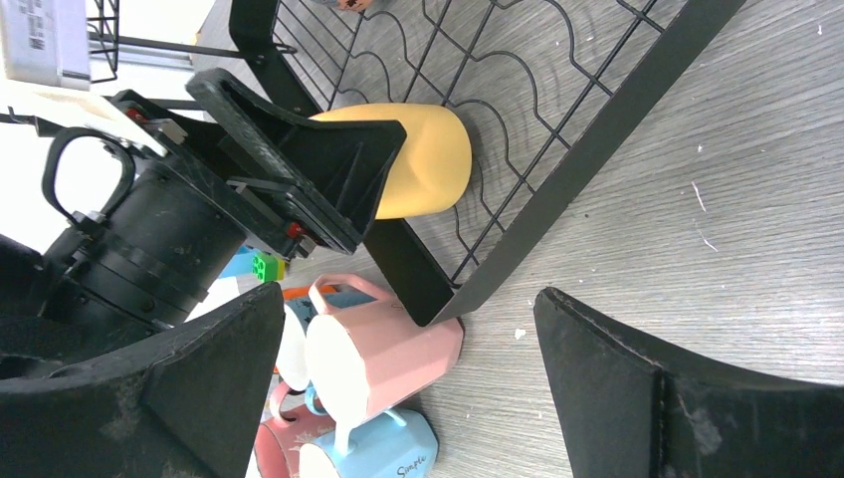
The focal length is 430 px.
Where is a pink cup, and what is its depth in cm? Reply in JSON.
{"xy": [376, 358], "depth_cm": 29.3}
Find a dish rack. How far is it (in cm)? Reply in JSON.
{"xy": [373, 57], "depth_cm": 38.5}
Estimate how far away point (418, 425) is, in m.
0.405
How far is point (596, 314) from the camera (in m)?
0.113
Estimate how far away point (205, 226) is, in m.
0.196
